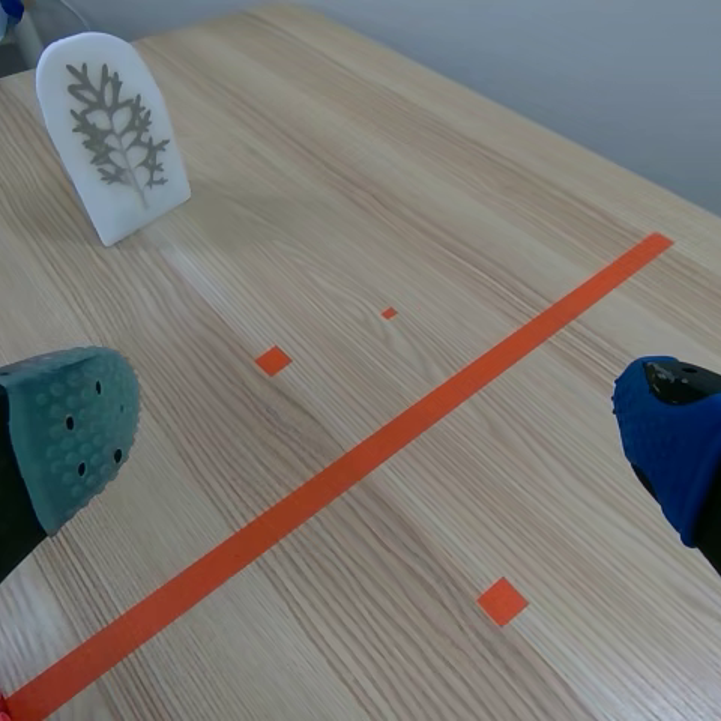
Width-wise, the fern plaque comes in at 0.089 m.
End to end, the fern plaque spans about 0.143 m.
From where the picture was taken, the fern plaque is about 0.441 m away.
